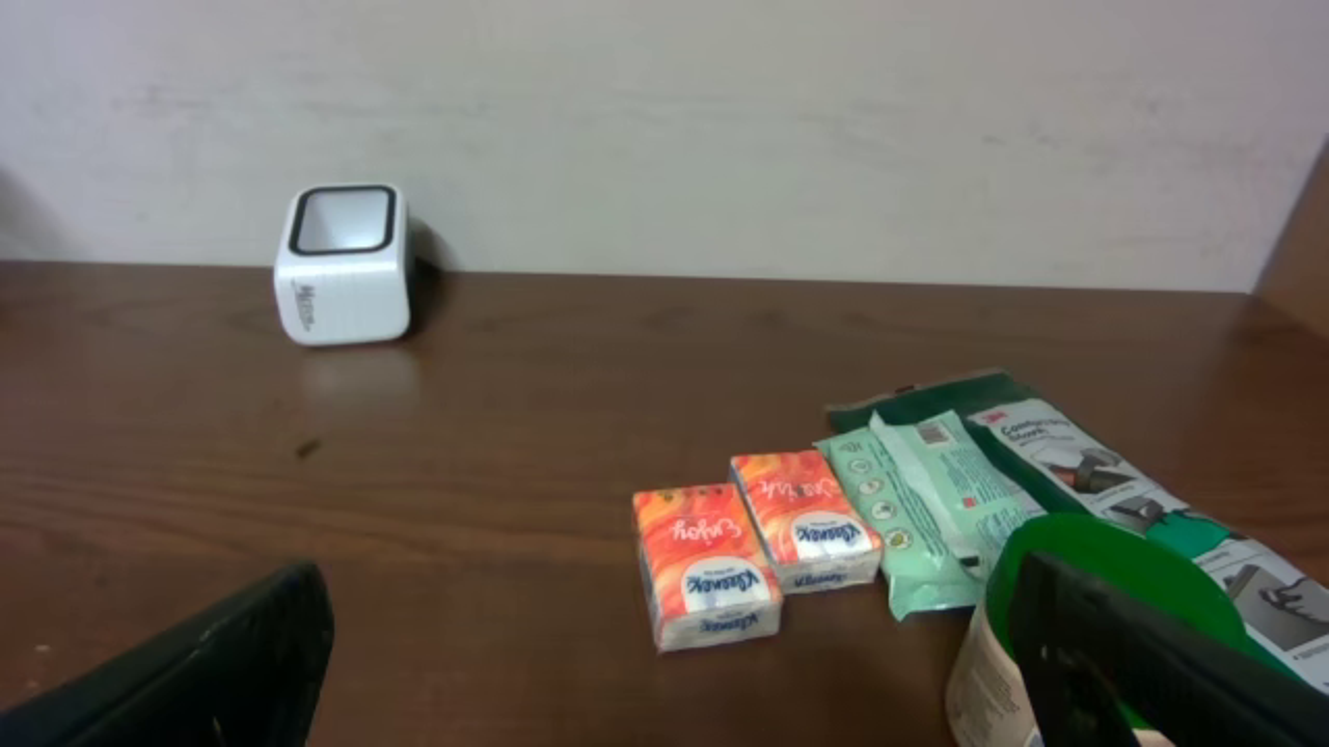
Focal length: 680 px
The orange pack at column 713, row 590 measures 0.053 metres across.
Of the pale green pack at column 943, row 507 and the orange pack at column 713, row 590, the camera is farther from the pale green pack.
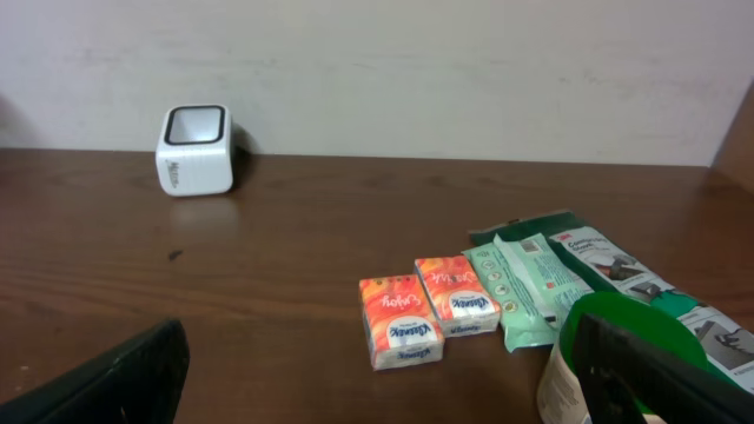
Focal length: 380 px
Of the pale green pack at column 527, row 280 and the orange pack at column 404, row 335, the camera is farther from the pale green pack.
